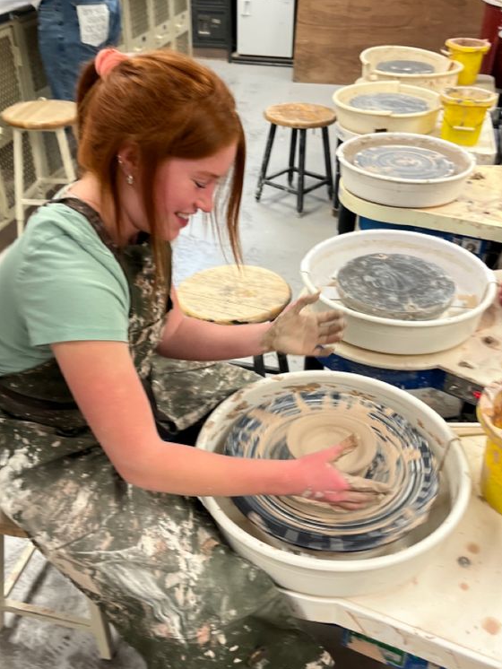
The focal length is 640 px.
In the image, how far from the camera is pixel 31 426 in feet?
3.85

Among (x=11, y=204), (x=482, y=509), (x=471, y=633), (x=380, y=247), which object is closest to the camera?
(x=471, y=633)

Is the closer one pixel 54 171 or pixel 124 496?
pixel 124 496

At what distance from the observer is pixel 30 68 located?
11.2 ft

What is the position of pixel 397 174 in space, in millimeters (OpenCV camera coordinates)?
(439, -479, 1934)

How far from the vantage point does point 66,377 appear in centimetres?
97

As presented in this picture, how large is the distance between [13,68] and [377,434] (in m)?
2.97

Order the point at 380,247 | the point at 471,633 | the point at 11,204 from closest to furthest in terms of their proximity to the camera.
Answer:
the point at 471,633, the point at 380,247, the point at 11,204

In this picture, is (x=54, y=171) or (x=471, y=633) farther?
(x=54, y=171)

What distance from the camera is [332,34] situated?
5.52 m

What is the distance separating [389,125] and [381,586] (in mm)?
1765

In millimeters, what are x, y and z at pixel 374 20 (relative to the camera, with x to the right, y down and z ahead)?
(1031, -2630, 5402)

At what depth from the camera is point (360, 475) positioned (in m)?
1.12

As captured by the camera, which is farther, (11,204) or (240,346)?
(11,204)

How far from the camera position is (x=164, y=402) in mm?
1419

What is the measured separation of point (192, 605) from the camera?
100 cm

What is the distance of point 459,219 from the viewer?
73.3 inches

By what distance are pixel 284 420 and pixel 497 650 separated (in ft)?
1.70

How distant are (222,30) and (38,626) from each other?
598 centimetres

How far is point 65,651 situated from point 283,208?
281cm

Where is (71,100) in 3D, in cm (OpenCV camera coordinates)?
(-96, -125, 342)

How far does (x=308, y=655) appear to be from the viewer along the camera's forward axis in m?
1.05

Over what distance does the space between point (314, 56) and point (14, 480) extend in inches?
210
